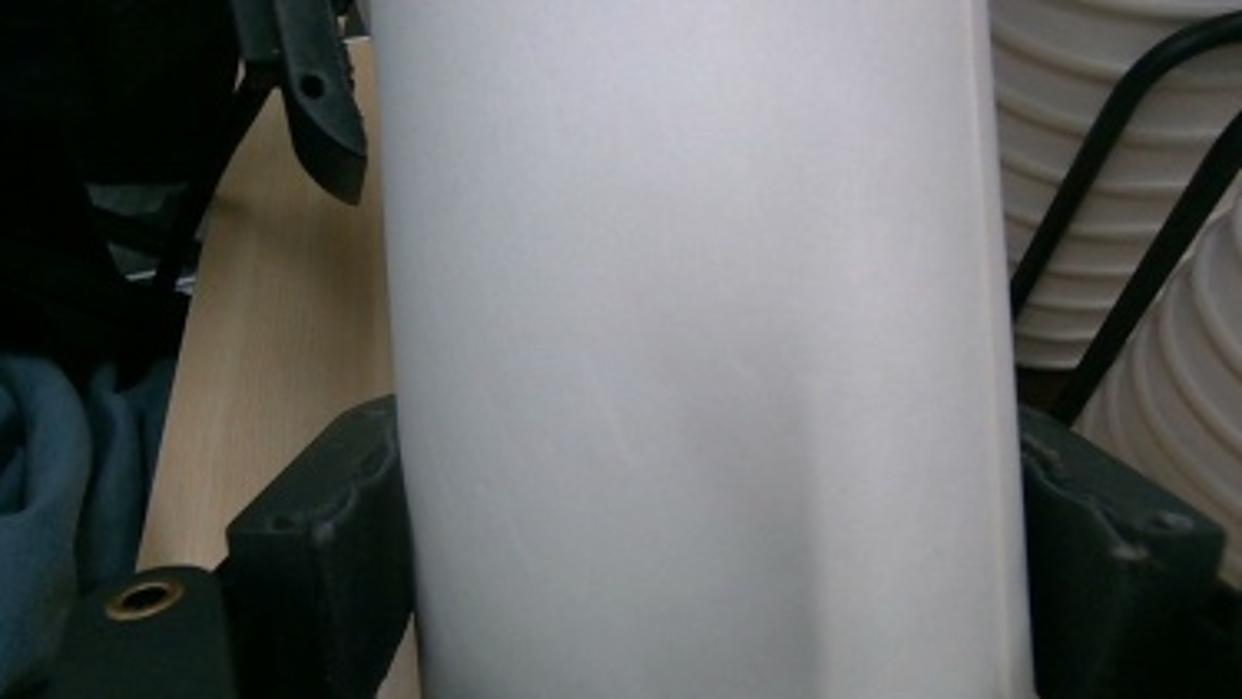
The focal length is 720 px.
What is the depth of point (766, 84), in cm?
6.1
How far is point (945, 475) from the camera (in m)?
0.066
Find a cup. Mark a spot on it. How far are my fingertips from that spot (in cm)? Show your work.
Where the fingertips would meet: at (681, 439), depth ≈ 11.2 cm
Cup: at (703, 399), depth ≈ 6.2 cm
Forward = object depth - fingertip depth = 6.2 - 11.2 = -5.0 cm
Right of the fingertips ≈ -0.2 cm
Down from the fingertips ≈ -0.6 cm
Distance = sqrt(forward^2 + right^2 + down^2) = sqrt((-5.0)^2 + (-0.2)^2 + (-0.6)^2) = 5.0 cm
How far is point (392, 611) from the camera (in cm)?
7.7
